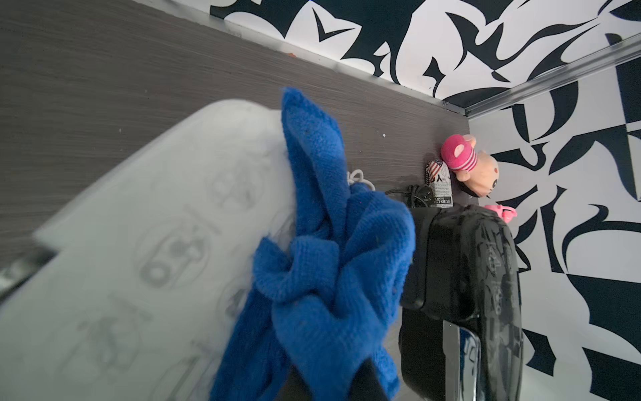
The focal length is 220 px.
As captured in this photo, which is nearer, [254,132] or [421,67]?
[254,132]

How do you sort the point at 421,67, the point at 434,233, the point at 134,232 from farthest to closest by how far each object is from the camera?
the point at 421,67
the point at 434,233
the point at 134,232

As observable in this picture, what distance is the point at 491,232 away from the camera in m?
0.217

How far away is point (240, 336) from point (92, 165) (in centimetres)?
29.1

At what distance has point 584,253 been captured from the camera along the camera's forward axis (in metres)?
0.565

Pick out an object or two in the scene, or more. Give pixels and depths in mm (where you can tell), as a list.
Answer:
- crumpled blue cloth (329,243)
- black coffee machine (486,278): 196 mm

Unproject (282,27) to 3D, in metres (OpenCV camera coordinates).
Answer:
(-0.076, -0.263, 0.381)

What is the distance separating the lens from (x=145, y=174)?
78mm

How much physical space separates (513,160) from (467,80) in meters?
0.285

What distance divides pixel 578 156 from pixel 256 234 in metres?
0.829

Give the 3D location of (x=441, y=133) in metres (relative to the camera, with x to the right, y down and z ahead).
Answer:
(0.322, -0.156, 0.630)

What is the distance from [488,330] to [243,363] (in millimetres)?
205

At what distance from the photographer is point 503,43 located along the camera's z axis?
0.476 metres

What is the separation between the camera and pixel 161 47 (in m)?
0.289

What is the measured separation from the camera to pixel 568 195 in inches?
23.12

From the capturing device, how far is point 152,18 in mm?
288

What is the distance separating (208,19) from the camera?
33.4 centimetres

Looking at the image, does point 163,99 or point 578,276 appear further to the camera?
point 578,276
